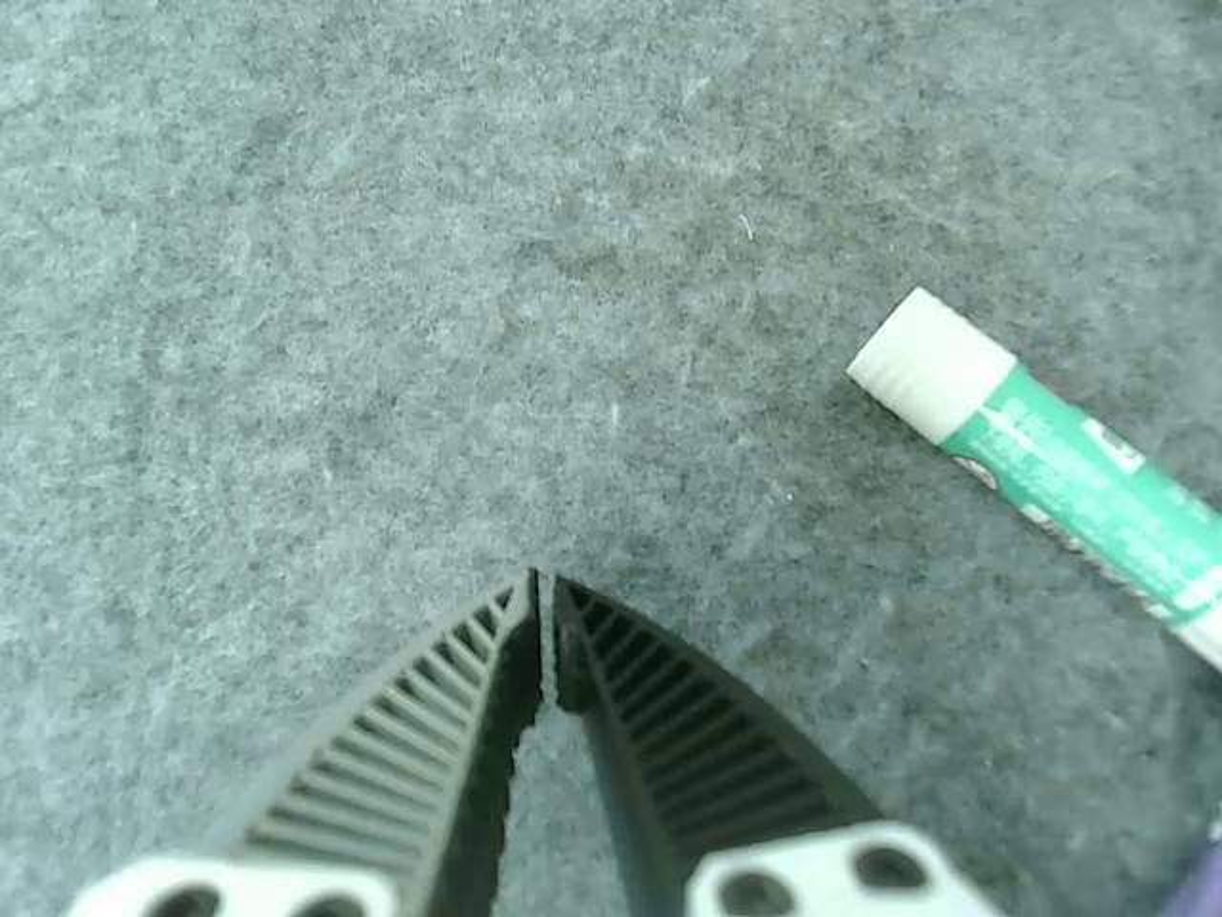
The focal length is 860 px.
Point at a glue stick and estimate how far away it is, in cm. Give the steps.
Location: (1053, 484)
Edges: (1032, 521), (1105, 428)
Span in the image = √((1105 − 1032)² + (521 − 428)²) = 118 px
Actual span ≈ 1.9 cm
Distance from the camera = focal length × actual span ÷ span in the image = 860 × 1.9 ÷ 118 = 13.8 cm
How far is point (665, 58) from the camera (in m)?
0.183
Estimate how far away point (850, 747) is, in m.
0.146
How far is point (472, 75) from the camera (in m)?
0.182
